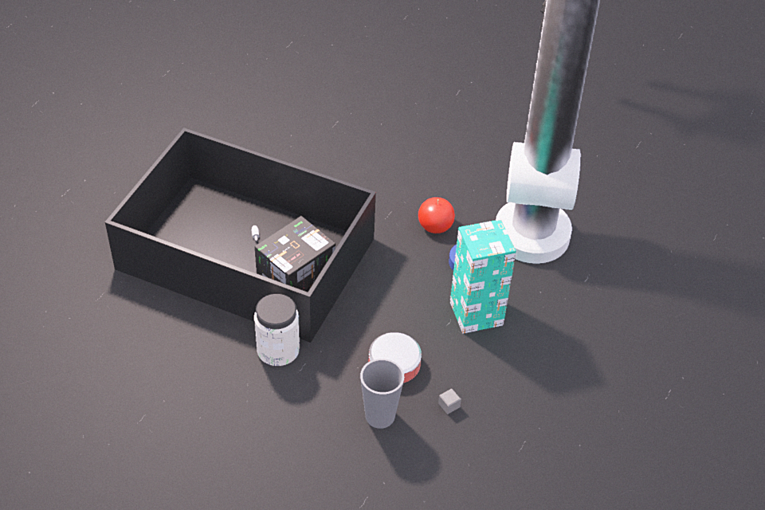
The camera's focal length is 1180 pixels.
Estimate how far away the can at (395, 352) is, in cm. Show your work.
True span ≈ 8.9 cm
Endpoints: (374, 339), (419, 367)
Span in the image = √((419 − 374)² + (367 − 339)²) = 53 px
Depth = focal length × true span / span in the image = 1180 × 8.9 / 53 = 198.2 cm
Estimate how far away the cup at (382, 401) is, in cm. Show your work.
True span ≈ 11.4 cm
Endpoints: (382, 358), (382, 428)
Span in the image = 428 − 358 = 70 px
Depth = focal length × true span / span in the image = 1180 × 11.4 / 70 = 192.2 cm
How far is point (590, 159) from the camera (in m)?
2.28
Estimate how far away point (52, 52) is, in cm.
244.4
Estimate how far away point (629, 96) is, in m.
2.41
